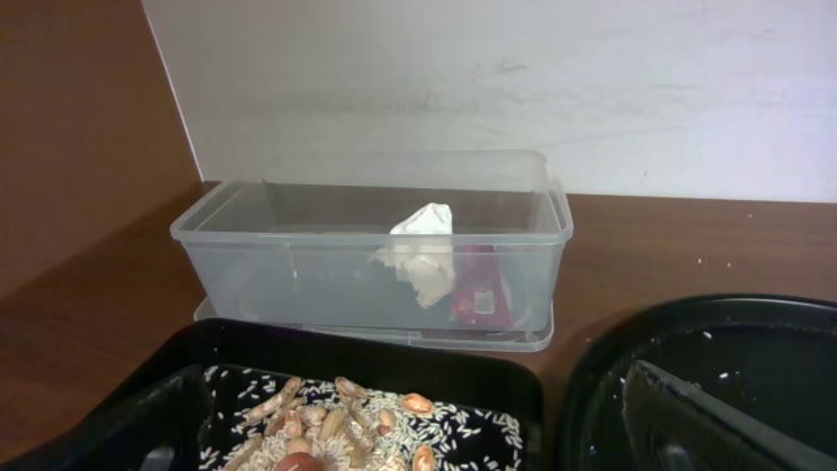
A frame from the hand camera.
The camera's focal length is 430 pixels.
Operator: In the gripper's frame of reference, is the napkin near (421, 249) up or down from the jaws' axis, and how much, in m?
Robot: The TCP, moving up or down in the tool frame to center on the napkin near (421, 249), needs to go 0.068m down.
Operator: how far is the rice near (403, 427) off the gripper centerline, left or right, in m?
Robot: The side-to-side move that centers the gripper on the rice near (403, 427) is 0.011m left.
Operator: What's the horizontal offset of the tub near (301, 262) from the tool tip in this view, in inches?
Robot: The lateral move that lines the hand up with the tub near (301, 262) is 3.3in left.
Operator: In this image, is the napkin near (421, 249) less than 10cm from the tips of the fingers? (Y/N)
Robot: N
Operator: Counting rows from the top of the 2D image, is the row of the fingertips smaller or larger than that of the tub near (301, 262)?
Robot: The row number is larger for the fingertips.
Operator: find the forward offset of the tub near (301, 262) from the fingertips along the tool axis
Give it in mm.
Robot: In the gripper's forward direction, the gap from the tips to the tub near (301, 262) measures 193mm.
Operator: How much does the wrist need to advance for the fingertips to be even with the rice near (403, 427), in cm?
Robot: Depth-wise, along the approach, the rice near (403, 427) lies in front of the fingers by 13.0cm.
